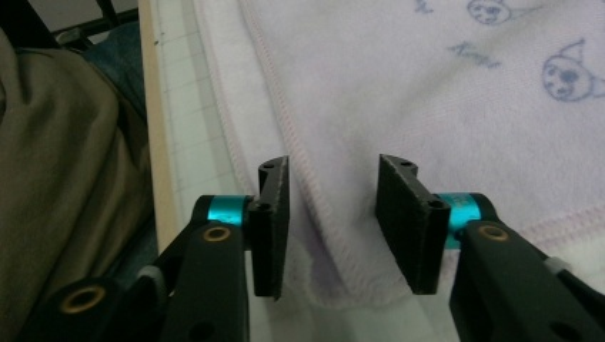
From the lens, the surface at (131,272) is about 21 centimeters away.
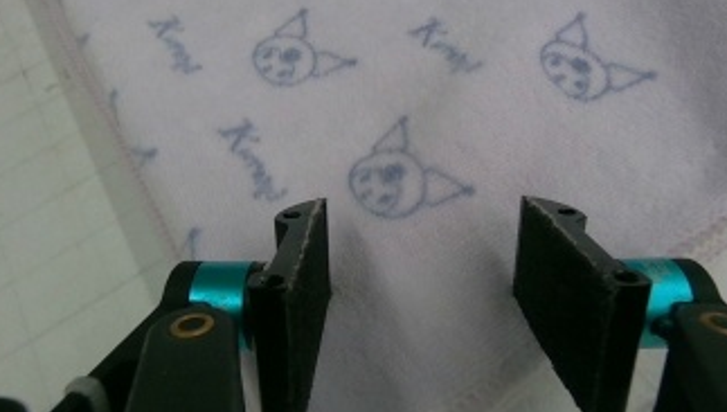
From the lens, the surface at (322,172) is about 12 centimeters away.
